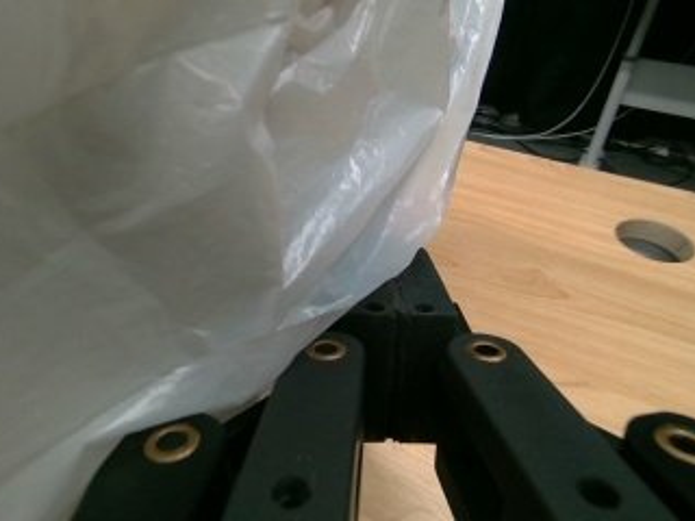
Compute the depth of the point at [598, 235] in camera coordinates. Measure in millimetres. 331
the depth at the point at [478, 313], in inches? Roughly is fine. 11
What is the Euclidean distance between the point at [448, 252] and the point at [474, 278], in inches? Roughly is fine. 1
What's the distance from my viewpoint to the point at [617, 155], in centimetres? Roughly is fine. 176
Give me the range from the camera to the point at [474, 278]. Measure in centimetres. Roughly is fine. 29
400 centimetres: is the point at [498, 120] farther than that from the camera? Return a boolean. false
